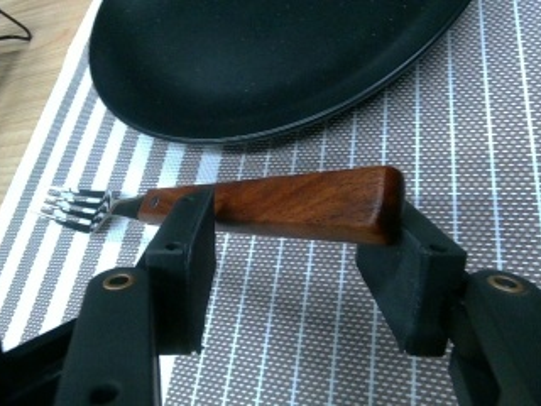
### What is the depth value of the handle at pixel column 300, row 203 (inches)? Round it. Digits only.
3

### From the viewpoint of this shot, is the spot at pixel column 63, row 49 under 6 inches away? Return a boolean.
False

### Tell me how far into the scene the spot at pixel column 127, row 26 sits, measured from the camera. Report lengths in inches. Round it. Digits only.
9

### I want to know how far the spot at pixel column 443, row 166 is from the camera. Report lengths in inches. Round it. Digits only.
6

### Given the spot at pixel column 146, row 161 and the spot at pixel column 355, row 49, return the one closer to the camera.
spot at pixel column 355, row 49

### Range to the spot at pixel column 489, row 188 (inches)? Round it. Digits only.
5

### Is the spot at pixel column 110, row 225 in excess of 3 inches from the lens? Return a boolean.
True

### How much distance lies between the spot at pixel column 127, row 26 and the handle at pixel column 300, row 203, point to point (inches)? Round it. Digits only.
8

